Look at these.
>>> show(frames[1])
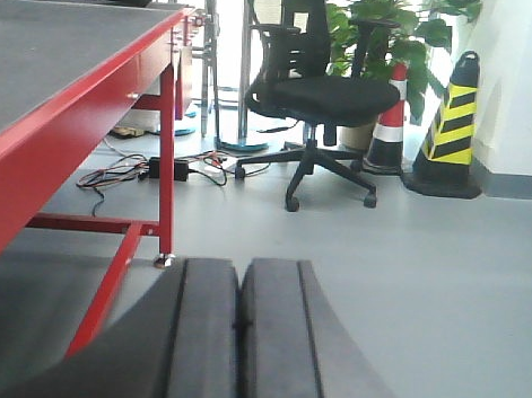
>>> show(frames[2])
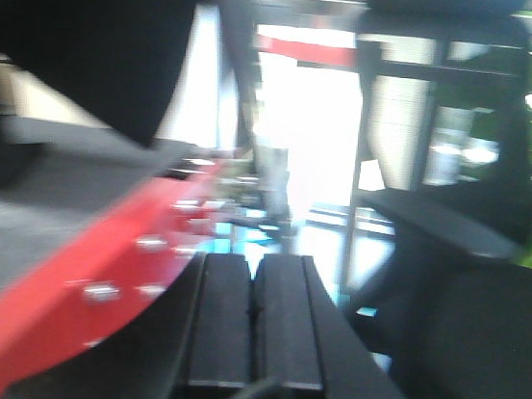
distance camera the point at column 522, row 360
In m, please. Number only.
0.76
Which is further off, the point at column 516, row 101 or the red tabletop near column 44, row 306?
point at column 516, row 101
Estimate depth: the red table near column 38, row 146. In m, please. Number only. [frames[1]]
0.59
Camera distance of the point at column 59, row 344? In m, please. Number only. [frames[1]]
1.44
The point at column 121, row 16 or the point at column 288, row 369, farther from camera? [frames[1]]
point at column 121, row 16
